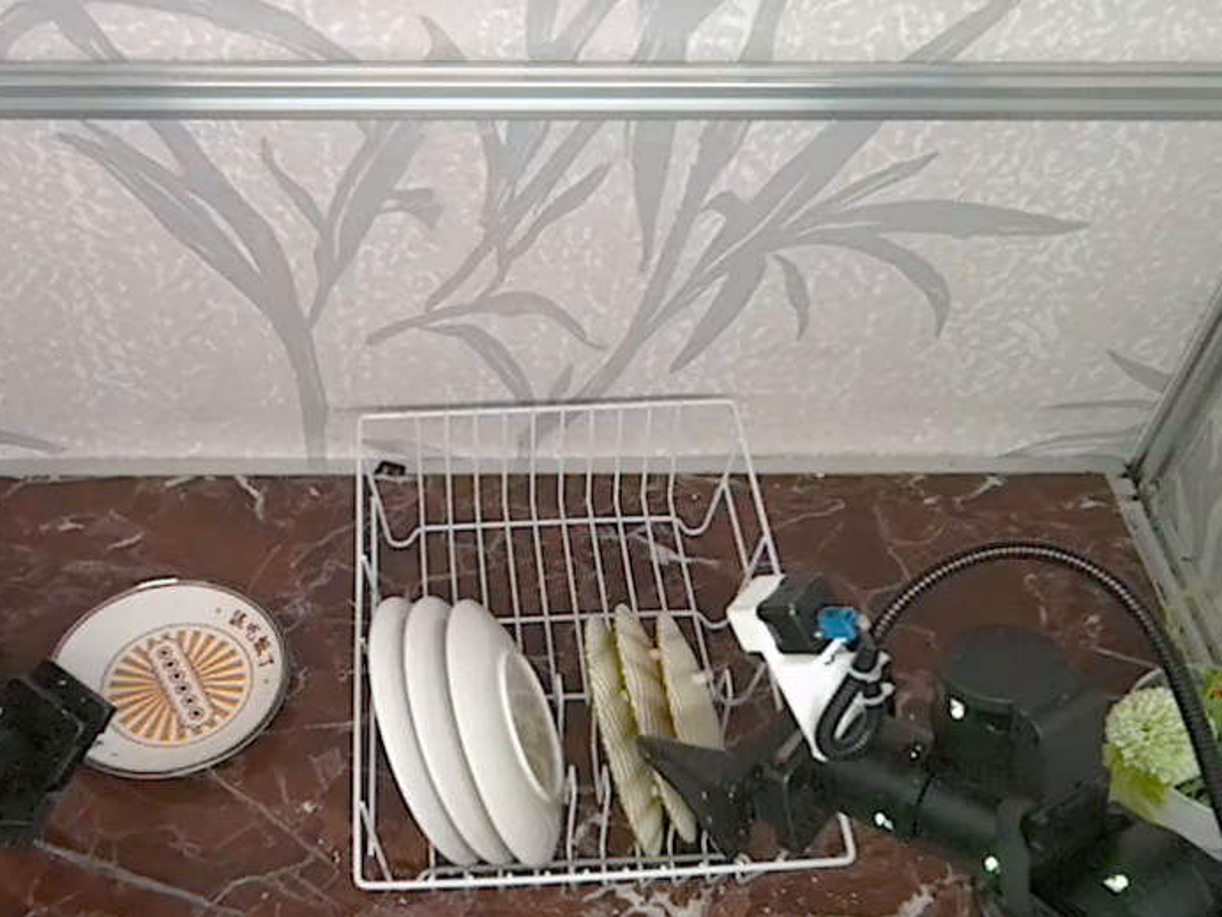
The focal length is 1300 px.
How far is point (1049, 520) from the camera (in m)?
1.203
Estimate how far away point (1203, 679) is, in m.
0.897
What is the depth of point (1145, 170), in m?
1.049
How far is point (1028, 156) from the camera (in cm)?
103.8
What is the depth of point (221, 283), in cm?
112.1
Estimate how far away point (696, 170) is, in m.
1.045
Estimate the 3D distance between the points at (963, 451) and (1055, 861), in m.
0.784
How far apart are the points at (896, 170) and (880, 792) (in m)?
0.610
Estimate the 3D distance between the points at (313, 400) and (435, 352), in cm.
13.0
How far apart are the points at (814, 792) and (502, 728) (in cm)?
26.0
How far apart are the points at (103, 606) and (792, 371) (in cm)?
65.7
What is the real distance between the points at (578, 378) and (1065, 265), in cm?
43.0
